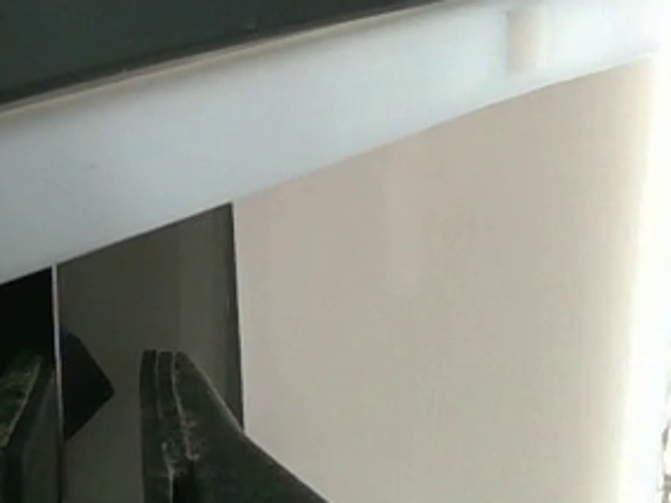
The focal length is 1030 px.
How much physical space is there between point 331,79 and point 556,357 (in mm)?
67

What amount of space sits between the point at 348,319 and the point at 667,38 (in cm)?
6.5

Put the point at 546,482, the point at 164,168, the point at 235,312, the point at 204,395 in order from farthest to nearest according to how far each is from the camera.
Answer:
the point at 235,312
the point at 546,482
the point at 204,395
the point at 164,168

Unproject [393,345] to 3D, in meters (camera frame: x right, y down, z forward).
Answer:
(0.008, 0.014, 0.159)

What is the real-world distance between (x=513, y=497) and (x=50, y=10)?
10.9cm

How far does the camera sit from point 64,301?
150 mm

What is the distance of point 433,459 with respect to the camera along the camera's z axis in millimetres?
161

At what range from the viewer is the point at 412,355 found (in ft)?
0.515

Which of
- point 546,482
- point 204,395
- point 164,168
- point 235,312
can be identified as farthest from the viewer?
point 235,312

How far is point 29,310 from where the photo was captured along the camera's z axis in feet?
0.489

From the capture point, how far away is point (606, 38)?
11.4 centimetres

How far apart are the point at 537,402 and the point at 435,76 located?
0.063 m

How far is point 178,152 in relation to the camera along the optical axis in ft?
0.250

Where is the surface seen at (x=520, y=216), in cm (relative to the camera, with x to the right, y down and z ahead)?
(2.3, -0.5, 13.6)

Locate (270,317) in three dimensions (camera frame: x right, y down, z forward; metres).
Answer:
(-0.012, 0.011, 0.179)

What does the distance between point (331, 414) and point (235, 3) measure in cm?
10.8

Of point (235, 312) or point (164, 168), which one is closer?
point (164, 168)

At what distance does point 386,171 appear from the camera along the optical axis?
0.489ft

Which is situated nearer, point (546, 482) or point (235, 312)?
point (546, 482)

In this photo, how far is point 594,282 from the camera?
0.133 meters

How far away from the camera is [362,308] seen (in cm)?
16.2

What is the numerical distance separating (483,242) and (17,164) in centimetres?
8.5

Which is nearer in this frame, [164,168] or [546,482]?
[164,168]
